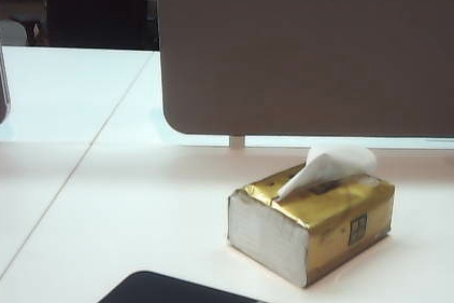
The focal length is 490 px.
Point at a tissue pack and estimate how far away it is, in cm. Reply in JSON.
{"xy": [301, 235], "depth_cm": 39.5}
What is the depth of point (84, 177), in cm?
59.0
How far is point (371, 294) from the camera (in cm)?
41.0
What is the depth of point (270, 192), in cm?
43.4
